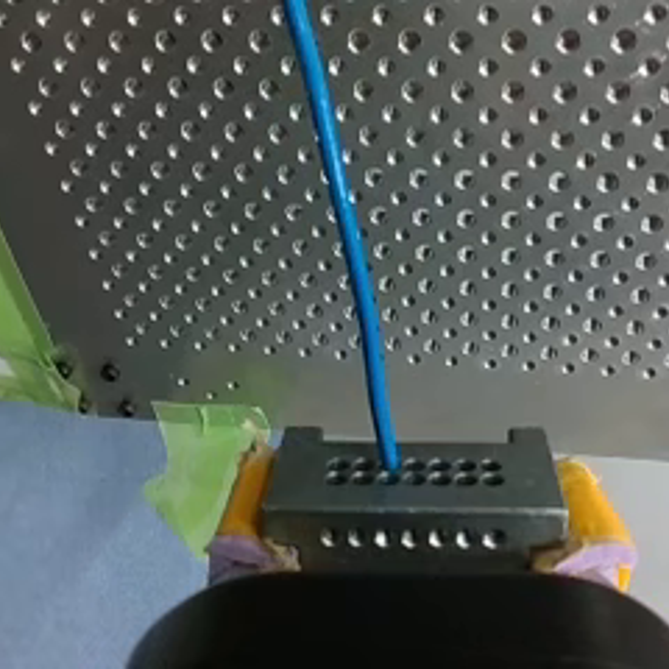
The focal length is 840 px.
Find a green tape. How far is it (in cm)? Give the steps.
Location: (210, 433)
Edges: (197, 555), (212, 408)
Apparent span = sqrt((212 - 197)^2 + (555 - 408)^2) = 148 px
Physical span ≈ 8.7 cm
Depth = focal length * physical span / apparent span = 840 * 8.7 / 148 = 49.4 cm
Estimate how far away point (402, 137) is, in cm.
35.2
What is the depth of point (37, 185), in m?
0.403
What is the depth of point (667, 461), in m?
0.464
